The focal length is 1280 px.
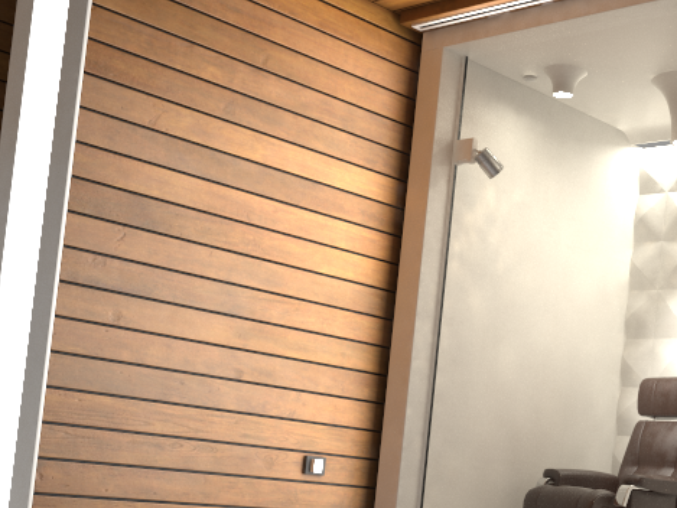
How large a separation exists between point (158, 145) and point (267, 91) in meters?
0.63

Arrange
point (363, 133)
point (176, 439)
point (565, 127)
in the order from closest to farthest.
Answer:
point (176, 439) → point (363, 133) → point (565, 127)

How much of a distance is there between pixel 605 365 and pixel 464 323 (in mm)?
1181

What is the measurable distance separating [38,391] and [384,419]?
1.75 m

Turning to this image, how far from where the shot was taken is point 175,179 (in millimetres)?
5319

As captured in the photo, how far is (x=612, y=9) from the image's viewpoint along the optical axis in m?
5.45

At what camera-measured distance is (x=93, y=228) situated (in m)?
5.05

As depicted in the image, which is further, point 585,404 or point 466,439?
point 585,404

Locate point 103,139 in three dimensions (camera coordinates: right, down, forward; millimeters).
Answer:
(-901, -433, 5106)

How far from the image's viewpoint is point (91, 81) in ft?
16.7

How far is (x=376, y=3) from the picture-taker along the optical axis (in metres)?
6.14

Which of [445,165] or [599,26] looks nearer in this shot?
[599,26]

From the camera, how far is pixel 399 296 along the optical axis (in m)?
6.06

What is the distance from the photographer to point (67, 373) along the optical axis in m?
4.93

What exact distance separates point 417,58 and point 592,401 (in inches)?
81.4

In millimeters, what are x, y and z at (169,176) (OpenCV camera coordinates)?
(-676, -303, 5300)

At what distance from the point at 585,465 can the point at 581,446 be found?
0.11 meters

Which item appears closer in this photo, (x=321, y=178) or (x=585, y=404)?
(x=321, y=178)

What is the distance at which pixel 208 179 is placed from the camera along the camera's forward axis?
544 cm

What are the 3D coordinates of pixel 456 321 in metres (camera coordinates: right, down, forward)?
(0.57, 0.32, 6.14)

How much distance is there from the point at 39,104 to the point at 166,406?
4.22 ft

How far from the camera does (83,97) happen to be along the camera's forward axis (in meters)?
5.06

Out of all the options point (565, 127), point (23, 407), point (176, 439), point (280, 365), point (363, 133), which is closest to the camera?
point (23, 407)
